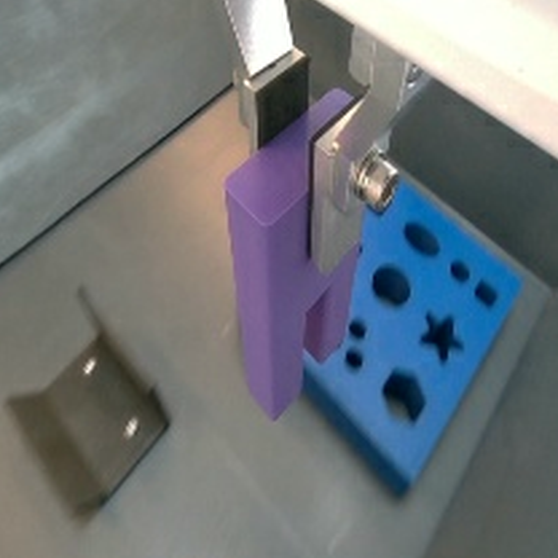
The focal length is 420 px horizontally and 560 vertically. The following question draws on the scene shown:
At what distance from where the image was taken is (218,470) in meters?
0.42

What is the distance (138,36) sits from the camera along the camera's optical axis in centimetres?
60.0

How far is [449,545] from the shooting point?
371mm

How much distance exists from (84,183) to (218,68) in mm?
245

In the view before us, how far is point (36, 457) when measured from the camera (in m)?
0.42

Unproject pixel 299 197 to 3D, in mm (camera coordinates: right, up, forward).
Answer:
(6, 18, 127)

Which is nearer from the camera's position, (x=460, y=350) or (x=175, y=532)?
(x=175, y=532)

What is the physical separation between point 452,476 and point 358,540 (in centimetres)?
11.0

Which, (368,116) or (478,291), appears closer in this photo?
(368,116)

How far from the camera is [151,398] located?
15.56 inches

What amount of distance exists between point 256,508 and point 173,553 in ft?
0.27

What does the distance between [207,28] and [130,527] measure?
1.755 feet

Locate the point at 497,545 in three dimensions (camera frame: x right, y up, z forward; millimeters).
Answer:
(185, -169, 342)

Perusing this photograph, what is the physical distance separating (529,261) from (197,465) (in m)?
0.44

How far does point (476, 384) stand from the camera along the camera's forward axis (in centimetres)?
46.0

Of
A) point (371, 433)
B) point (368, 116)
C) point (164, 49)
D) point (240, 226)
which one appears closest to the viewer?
point (368, 116)

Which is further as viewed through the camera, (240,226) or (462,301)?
(462,301)

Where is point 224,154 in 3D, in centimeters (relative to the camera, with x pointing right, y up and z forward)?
(-7.9, 13.5, 61.2)

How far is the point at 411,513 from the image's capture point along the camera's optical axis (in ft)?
1.31

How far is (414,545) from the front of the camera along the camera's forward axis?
1.274 feet

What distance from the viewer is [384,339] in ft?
1.40

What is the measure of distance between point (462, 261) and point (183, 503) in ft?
1.18

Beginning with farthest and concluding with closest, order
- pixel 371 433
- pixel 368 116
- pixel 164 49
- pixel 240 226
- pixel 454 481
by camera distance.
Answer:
pixel 164 49
pixel 454 481
pixel 371 433
pixel 240 226
pixel 368 116
